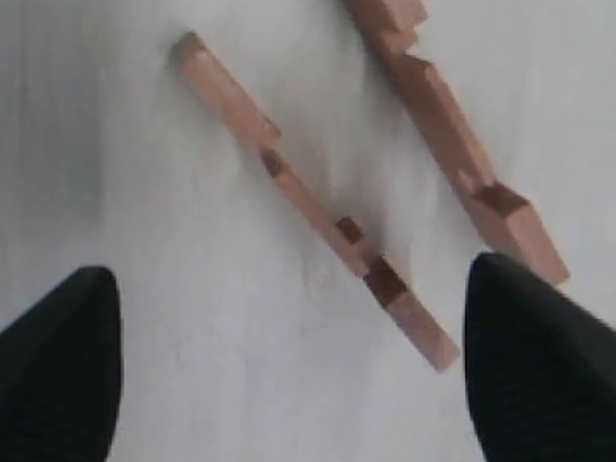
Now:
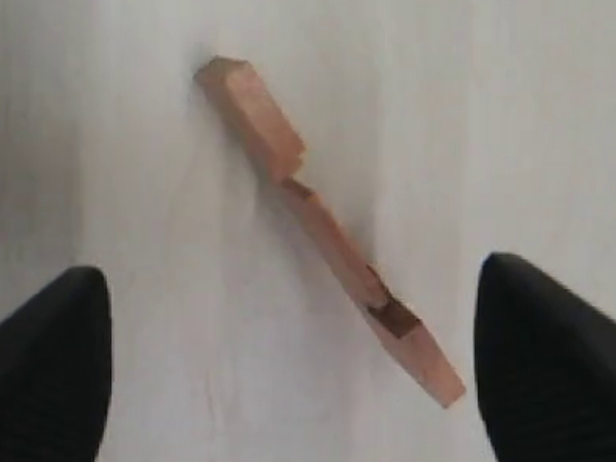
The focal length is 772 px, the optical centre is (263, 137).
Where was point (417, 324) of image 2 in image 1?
[523, 205]
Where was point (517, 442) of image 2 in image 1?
on the gripper
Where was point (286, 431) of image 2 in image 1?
[376, 307]
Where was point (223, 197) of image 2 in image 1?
[332, 71]
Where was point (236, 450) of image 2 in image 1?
[327, 320]
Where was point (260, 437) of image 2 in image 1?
[350, 311]
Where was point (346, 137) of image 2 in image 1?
[460, 19]
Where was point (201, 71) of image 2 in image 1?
out of view
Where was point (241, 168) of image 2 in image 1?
[351, 44]
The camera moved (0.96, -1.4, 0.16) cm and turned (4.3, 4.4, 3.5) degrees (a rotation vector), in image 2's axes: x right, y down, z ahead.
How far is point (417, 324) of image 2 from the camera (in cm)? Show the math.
In image 1: (523, 205)
Lens distortion: small
With the camera's turn undone = (523, 205) rotated by (-4.3, -4.4, -3.5) degrees = (466, 248)
Disparity in y = 248 - 324 = -76 px
Pixels from centre = 248 - 137 = 111 px
Depth = (focal length * move down - pixels from centre * move ahead) / disparity = (772 * (-1.4) - 111 * 0.16) / (-76) = (-1080.8 - 17.76) / (-76) = -1098.56 / (-76) = 14.5 cm
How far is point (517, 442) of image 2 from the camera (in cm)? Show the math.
In image 1: it moves with the camera, so can't triangulate
Estimated depth ≈ 10.3 cm
